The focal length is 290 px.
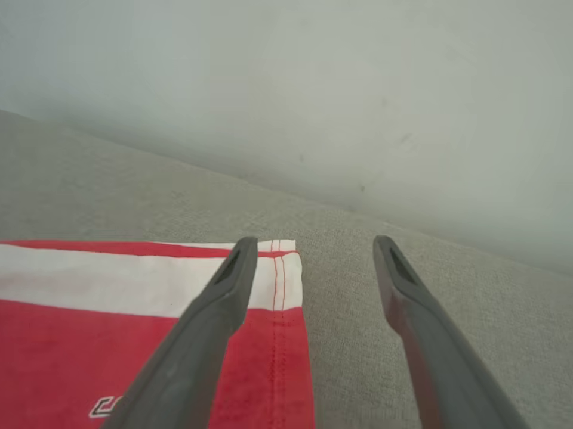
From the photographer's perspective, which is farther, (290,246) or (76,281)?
(290,246)

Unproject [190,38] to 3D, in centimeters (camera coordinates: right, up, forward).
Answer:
(-10.1, 18.7, 31.7)

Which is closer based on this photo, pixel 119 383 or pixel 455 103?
pixel 119 383

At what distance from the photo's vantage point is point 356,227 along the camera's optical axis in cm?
23.5

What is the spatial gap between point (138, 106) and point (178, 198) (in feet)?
0.877

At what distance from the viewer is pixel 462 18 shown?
200 mm

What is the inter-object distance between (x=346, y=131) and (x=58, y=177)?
263mm

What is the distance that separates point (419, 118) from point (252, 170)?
0.241 m

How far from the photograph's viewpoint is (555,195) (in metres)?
0.256

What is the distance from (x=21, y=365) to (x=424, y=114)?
1.064 feet

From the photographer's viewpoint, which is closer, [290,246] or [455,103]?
[290,246]

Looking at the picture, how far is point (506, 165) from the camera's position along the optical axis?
259 millimetres

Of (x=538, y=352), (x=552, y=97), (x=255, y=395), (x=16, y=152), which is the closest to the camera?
(x=255, y=395)

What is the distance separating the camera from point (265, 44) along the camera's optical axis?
284mm

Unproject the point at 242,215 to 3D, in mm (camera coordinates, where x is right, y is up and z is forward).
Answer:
(-34, -1, 236)

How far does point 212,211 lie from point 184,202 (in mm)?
24

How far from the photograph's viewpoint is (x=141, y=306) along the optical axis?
6.53 inches

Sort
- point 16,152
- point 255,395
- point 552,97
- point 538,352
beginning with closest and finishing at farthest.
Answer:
1. point 255,395
2. point 538,352
3. point 552,97
4. point 16,152

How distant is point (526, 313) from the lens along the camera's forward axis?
18.5cm

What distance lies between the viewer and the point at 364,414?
144 millimetres

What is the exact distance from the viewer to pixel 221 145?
0.419m

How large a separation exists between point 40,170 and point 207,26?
0.200m

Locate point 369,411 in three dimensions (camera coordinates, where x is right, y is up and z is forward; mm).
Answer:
(42, -102, 145)
